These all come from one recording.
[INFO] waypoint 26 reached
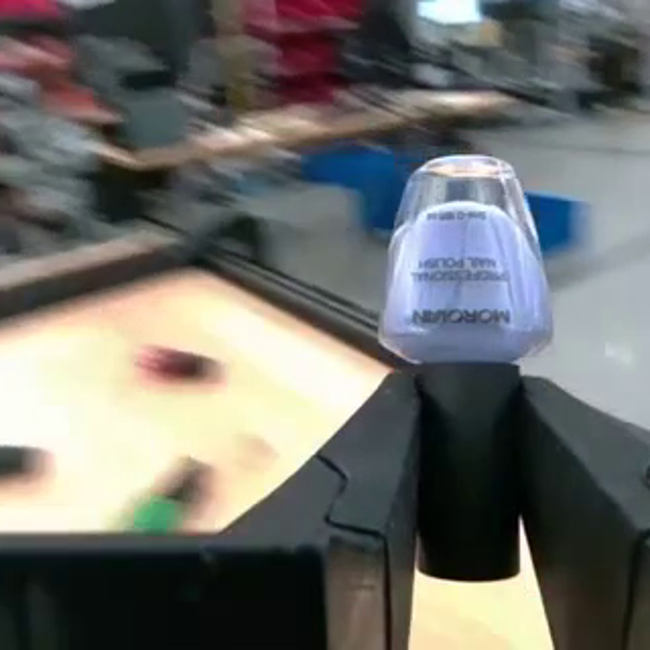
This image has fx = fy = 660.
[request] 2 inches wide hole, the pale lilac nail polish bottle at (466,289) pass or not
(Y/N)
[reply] Y
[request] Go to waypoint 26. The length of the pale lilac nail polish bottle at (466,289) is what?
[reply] Approx. 1.3 inches
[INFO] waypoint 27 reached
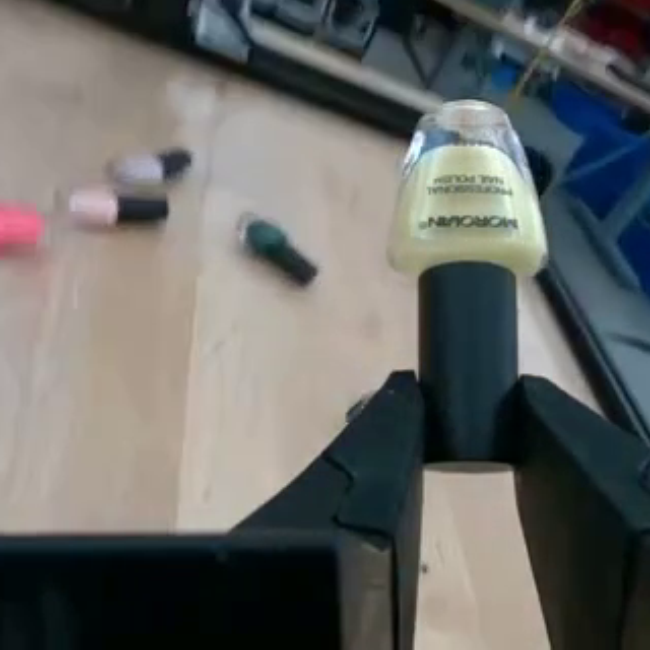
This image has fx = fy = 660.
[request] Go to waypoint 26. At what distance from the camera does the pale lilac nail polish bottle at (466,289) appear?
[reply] Approx. 3.6 inches
